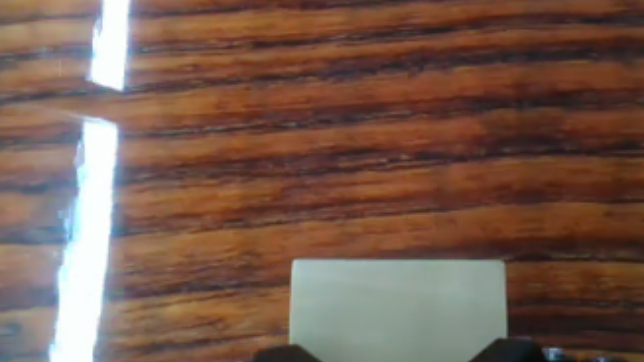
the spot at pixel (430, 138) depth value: 15 in
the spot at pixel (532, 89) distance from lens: 15 in
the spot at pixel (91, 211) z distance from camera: 16 in
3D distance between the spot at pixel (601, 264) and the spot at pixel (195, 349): 7 in
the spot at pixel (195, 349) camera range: 15 in
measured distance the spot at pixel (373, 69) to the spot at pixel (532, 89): 3 in
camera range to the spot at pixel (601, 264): 14 in
